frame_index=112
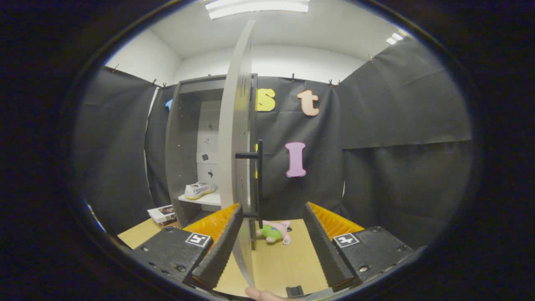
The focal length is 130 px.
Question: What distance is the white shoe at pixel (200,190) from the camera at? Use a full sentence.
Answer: Measured from the camera, the white shoe at pixel (200,190) is 550 millimetres away.

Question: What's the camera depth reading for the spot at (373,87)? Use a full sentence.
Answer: The estimated depth of the spot at (373,87) from the camera is 570 millimetres.

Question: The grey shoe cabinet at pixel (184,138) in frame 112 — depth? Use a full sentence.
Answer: The camera's distance to the grey shoe cabinet at pixel (184,138) in frame 112 comes out to 582 millimetres.

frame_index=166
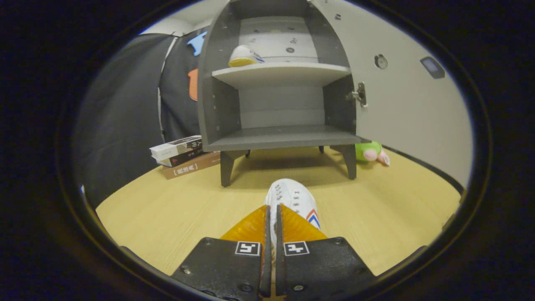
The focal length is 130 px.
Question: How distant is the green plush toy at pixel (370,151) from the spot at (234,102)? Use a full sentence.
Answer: distance from the spot at (234,102) to the green plush toy at pixel (370,151) is roughly 520 millimetres

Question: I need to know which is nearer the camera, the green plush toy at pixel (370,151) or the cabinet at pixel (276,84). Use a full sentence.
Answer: Of the cabinet at pixel (276,84) and the green plush toy at pixel (370,151), the one nearer the lens is the green plush toy.

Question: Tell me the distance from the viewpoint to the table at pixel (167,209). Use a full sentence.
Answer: The table at pixel (167,209) is at a depth of 217 millimetres.

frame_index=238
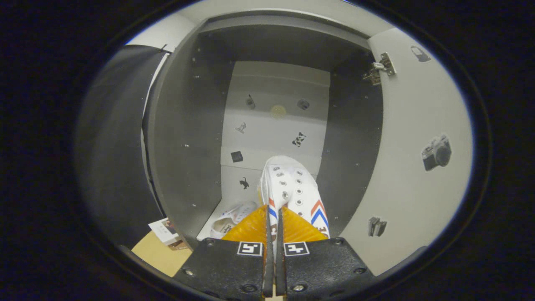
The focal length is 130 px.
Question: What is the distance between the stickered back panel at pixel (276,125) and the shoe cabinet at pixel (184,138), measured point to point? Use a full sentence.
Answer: The straight-line distance between the stickered back panel at pixel (276,125) and the shoe cabinet at pixel (184,138) is 282 millimetres.

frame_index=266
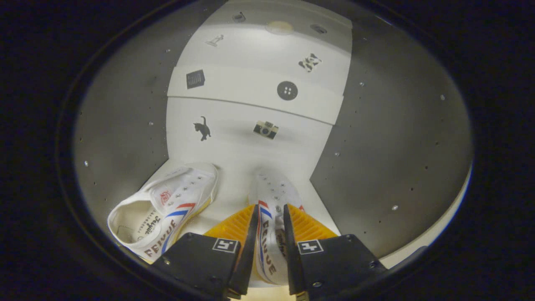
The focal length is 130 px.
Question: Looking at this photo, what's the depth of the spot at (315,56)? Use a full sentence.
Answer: The distance from the camera to the spot at (315,56) is 180 millimetres.

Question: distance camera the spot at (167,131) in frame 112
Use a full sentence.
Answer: The camera depth at the spot at (167,131) in frame 112 is 441 millimetres.

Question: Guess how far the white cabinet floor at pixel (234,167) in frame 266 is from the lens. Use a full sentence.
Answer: From the lens, the white cabinet floor at pixel (234,167) in frame 266 is about 277 millimetres away.

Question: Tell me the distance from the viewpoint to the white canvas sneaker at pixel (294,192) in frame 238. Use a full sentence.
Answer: The estimated depth of the white canvas sneaker at pixel (294,192) in frame 238 from the camera is 158 millimetres.

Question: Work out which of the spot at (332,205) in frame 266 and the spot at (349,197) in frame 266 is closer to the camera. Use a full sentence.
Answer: Of the spot at (332,205) in frame 266 and the spot at (349,197) in frame 266, the shallower in depth is the spot at (349,197) in frame 266.

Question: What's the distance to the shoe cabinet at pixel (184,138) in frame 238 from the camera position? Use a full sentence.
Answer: The camera sees the shoe cabinet at pixel (184,138) in frame 238 at a depth of 210 millimetres.

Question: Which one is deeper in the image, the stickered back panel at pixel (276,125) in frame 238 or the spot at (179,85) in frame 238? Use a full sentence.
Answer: Depth comparison of the spot at (179,85) in frame 238 and the stickered back panel at pixel (276,125) in frame 238: the farther is the stickered back panel at pixel (276,125) in frame 238.

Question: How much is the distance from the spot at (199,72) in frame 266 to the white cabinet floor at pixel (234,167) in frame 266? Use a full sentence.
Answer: The segment joining the spot at (199,72) in frame 266 and the white cabinet floor at pixel (234,167) in frame 266 has a length of 231 millimetres.

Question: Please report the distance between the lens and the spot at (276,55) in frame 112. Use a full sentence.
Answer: From where the picture was taken, the spot at (276,55) in frame 112 is about 1164 millimetres away.

